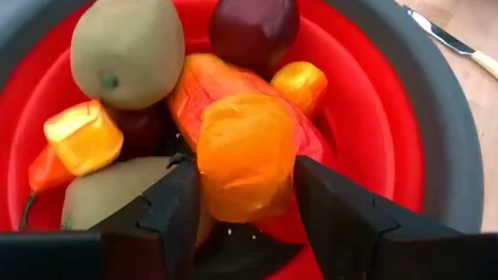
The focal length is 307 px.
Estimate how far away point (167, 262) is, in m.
0.064
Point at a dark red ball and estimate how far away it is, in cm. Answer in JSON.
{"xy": [254, 20], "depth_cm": 13.9}
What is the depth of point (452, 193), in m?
0.095
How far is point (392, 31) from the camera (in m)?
0.131
